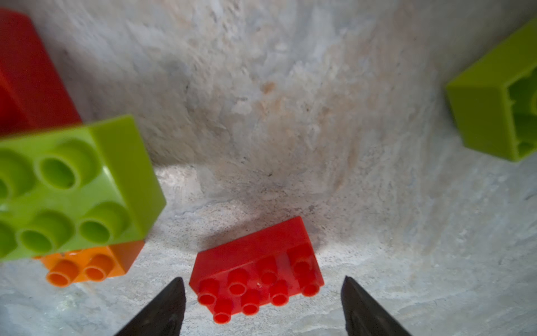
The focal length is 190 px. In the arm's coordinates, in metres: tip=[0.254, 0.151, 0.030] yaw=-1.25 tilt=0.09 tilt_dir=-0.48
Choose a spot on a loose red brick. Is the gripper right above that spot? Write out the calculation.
Loose red brick: pixel (255, 270)
Spot straight below the gripper: (261, 285)
Error right in the image ≈ -0.003 m
Error up in the image ≈ 0.009 m
Image right, in the arm's axes = (cos(yaw), sin(yaw)) = (cos(-1.25), sin(-1.25)) = (0.315, -0.949)
Image up, in the arm's axes = (-sin(yaw), cos(yaw)) = (0.949, 0.315)
Move = error right * image right + error up * image up = -0.003 * (0.315, -0.949) + 0.009 * (0.949, 0.315) = (0.008, 0.006) m
New position = tip + move = (0.254, 0.151) + (0.008, 0.006) = (0.262, 0.157) m
Length of the move = sqrt(0.008^2 + 0.006^2) = 0.010 m
Lined up (within 0.02 m)? 0.010 < 0.02, so yes
